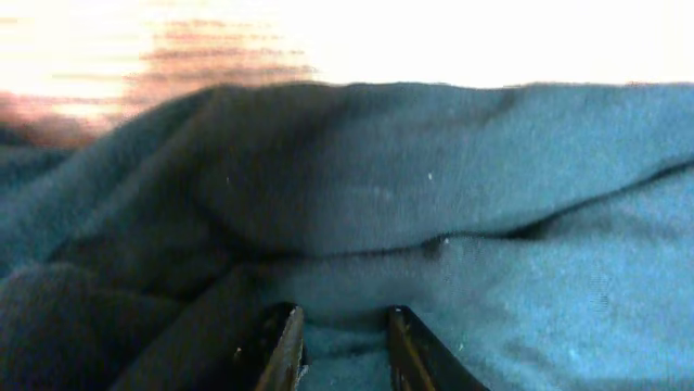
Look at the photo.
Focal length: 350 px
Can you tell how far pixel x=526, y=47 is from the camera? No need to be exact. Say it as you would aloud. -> ten centimetres
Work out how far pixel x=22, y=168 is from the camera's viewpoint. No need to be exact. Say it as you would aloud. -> eight centimetres
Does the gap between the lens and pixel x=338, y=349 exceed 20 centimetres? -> nope
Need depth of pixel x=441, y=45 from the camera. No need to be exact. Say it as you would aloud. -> nine centimetres
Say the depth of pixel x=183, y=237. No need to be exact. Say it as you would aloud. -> nine centimetres
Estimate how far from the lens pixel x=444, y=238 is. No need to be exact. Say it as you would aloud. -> ten centimetres
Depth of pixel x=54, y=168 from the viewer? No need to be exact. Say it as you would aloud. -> eight centimetres
